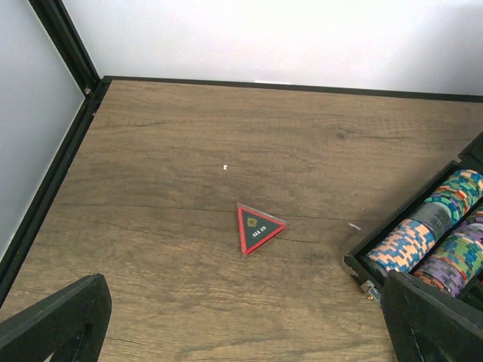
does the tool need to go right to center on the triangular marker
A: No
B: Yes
B: Yes

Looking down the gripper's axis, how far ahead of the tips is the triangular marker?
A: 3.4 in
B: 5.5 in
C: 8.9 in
C: 8.9 in

